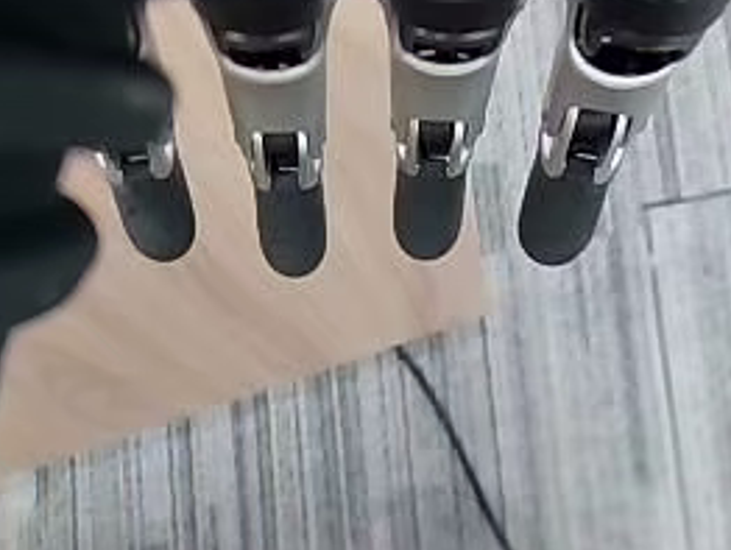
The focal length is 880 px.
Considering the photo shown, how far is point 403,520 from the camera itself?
0.606 metres

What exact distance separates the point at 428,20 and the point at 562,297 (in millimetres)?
528

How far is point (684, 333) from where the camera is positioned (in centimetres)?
62.1

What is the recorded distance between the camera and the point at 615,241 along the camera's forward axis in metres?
0.646

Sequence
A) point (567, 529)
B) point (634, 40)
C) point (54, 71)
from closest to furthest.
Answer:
point (54, 71) → point (634, 40) → point (567, 529)

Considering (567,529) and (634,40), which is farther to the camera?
(567,529)

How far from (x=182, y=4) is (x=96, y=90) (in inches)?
8.50

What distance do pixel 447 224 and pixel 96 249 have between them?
0.439 feet

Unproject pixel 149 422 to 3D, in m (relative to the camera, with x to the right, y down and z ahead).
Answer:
(-0.156, 0.105, 0.614)

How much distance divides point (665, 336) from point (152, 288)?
0.366 meters

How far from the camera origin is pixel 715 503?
586 millimetres

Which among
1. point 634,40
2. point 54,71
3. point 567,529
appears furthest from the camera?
point 567,529

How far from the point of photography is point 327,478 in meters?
0.622

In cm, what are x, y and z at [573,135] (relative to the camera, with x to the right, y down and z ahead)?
(3.3, -2.1, 15.4)

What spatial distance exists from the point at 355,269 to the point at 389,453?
0.202 metres

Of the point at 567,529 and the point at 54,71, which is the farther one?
the point at 567,529

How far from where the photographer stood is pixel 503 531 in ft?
1.956

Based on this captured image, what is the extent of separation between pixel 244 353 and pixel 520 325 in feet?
0.685

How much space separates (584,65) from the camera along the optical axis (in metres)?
0.138

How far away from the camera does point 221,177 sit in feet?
1.146

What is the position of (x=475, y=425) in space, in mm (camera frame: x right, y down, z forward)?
(77, 106, 621)

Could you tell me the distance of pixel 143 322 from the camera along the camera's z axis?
0.452 metres
